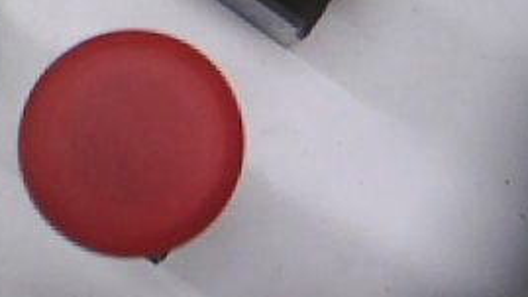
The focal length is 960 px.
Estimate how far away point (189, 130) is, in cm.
16.5
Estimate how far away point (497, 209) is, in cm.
24.6
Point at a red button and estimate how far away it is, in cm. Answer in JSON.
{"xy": [132, 130], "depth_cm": 16.4}
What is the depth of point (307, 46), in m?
0.25
